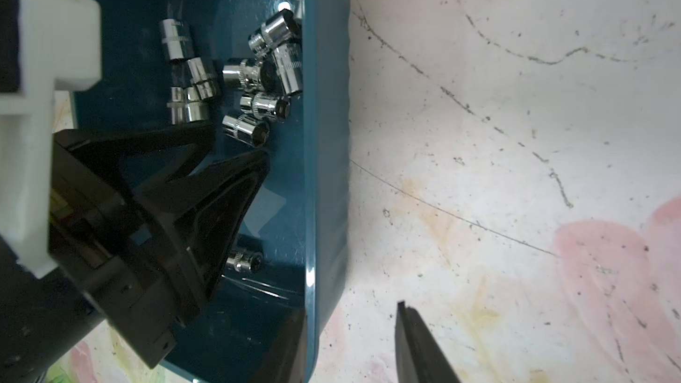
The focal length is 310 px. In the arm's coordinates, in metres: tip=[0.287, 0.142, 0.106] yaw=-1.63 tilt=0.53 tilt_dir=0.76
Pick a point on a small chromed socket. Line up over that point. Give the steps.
Small chromed socket: pixel (244, 128)
Spot straight below the gripper: (414, 225)
Offset right in the image ≈ -0.103 m
Offset up in the image ≈ 0.051 m
Image right, in the arm's axes = (cos(yaw), sin(yaw)) = (cos(-1.63), sin(-1.63)) = (-0.059, -0.998)
Image up, in the arm's axes = (-sin(yaw), cos(yaw)) = (0.998, -0.059)
Move = offset right × image right + offset up × image up = -0.103 × (-0.059, -0.998) + 0.051 × (0.998, -0.059) = (0.057, 0.100) m
New position = tip + move = (0.287, 0.142) + (0.057, 0.100) = (0.344, 0.242) m
Distance to move = √(0.057² + 0.100²) = 0.115 m
Already lined up (within 0.02 m)? 0.115 ≥ 0.02, so no
